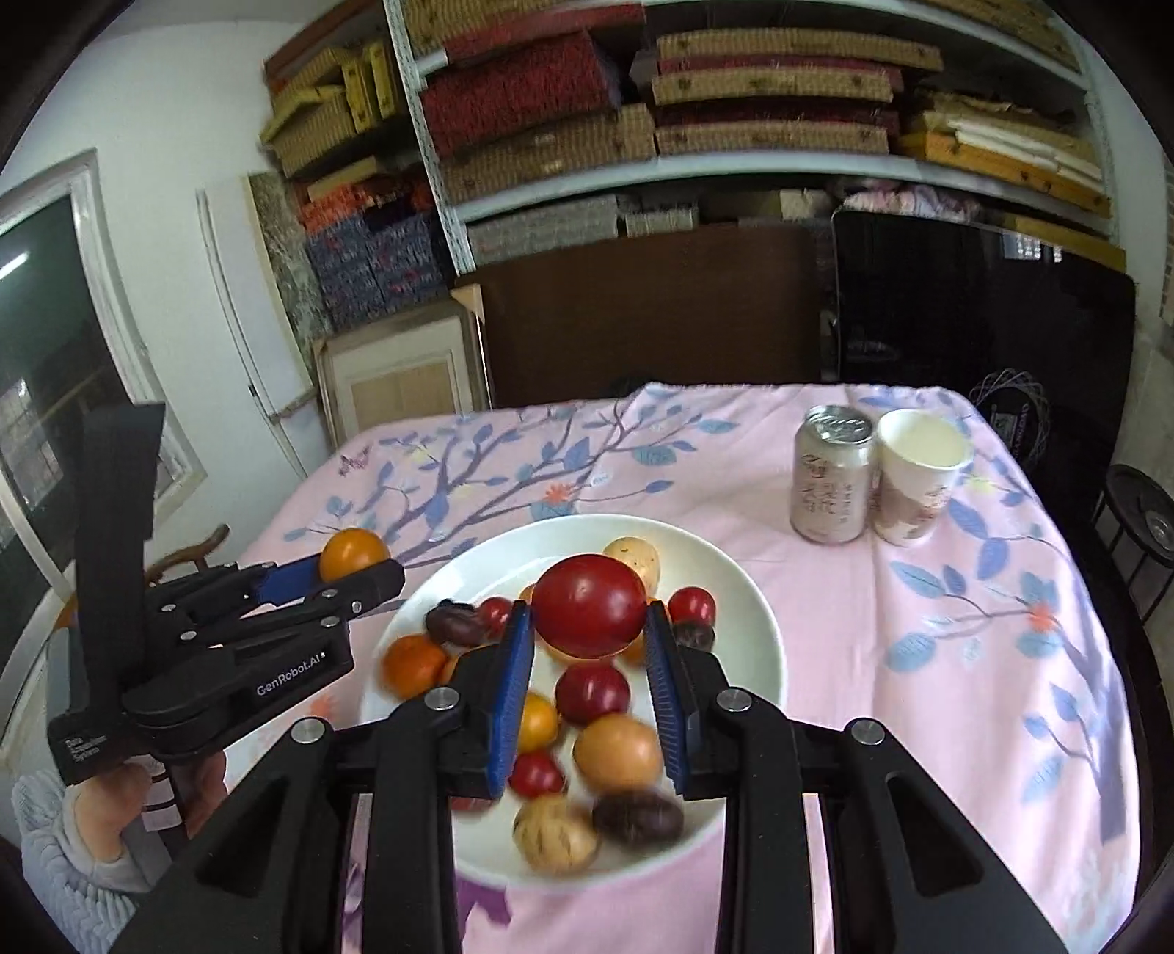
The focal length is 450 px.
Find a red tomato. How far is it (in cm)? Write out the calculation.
Pixel: (590, 615)
Edge pixels: (532, 613), (647, 600)
Span in pixels = sqrt((647 - 532)^2 + (613 - 600)^2) = 116 px
Real span: about 3.1 cm
Depth = focal length * real span / span in pixels = 450 * 3.1 / 116 = 12.0 cm
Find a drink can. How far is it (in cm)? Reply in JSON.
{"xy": [831, 472], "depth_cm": 27.1}
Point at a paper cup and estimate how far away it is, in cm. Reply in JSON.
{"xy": [920, 472], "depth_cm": 23.5}
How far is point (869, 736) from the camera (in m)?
0.063
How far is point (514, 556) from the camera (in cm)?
33.6
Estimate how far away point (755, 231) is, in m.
0.816
